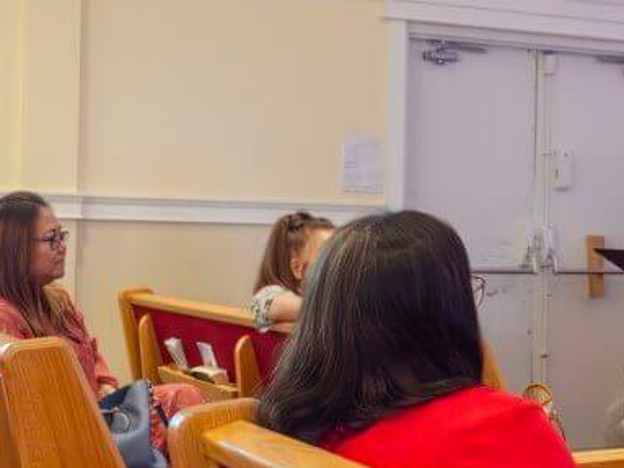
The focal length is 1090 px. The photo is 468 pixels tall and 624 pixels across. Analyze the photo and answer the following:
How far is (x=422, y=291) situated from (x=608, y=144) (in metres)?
4.44

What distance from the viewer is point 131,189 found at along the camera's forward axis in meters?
4.58

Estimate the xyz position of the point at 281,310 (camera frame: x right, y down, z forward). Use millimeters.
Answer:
(-76, 194, 2809)

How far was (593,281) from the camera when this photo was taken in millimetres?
5340

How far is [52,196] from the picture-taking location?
439 cm

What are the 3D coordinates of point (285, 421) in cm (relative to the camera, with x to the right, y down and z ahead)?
(-3, 21, 126)

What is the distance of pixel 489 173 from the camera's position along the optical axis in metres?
5.22

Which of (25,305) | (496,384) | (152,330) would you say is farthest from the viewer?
(152,330)

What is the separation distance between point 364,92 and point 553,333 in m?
1.53

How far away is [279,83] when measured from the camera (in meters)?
4.77

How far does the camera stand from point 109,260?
178 inches

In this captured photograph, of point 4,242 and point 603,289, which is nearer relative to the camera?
point 4,242

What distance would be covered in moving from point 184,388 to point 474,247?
257 centimetres

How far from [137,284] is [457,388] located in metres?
3.43

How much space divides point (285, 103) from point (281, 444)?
3.81 m

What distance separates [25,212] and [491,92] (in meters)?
2.94

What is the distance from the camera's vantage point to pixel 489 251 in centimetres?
522

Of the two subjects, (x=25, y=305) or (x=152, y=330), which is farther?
(x=152, y=330)

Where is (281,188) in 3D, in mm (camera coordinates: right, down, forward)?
(-131, -198, 4784)

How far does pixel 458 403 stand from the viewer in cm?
119

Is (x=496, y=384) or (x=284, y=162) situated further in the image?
(x=284, y=162)

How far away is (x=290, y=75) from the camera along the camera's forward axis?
4784 mm

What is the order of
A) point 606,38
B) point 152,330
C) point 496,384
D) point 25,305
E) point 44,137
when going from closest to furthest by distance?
point 496,384 < point 25,305 < point 152,330 < point 44,137 < point 606,38
